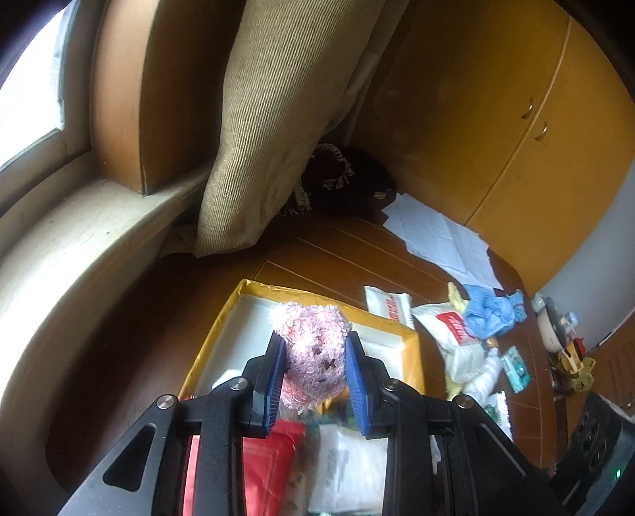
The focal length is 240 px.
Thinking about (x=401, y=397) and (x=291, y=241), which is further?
(x=291, y=241)

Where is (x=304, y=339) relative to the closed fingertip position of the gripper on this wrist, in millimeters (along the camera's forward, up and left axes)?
(-22, 4, 4)

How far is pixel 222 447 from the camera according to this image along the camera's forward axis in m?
0.046

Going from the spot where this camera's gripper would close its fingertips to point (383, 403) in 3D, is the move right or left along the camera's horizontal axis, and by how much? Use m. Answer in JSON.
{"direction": "right", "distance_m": 0.023}

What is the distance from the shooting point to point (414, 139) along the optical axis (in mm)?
496

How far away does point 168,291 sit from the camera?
0.224 meters

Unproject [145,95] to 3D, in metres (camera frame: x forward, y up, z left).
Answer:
(0.111, 0.132, 0.124)

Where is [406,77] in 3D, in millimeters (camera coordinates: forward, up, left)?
(396, 451, -214)

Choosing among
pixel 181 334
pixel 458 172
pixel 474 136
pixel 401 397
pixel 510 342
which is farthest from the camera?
pixel 458 172

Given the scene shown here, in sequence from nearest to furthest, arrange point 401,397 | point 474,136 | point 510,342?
point 401,397, point 510,342, point 474,136

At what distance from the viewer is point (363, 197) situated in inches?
18.23

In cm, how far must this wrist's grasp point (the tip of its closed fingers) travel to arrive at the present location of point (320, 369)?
2.6

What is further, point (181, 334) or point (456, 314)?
point (456, 314)

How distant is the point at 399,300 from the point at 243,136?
267mm

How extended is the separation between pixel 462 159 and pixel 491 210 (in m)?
0.175

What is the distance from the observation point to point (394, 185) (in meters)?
0.571

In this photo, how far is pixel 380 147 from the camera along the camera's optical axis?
0.540 metres

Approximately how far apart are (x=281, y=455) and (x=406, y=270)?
0.329 metres

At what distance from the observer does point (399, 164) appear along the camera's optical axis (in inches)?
21.82

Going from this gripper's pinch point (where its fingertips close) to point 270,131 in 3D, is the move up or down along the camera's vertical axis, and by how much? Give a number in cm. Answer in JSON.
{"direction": "up", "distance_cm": 14.8}

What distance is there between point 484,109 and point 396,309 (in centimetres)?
53.5

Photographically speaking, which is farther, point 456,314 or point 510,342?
point 510,342

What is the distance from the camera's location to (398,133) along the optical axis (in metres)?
0.502

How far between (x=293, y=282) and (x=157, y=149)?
8.09 inches

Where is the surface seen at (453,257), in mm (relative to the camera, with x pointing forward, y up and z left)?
(455, 35, -296)

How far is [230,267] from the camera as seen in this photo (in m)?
0.271

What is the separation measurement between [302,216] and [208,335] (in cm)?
25.5
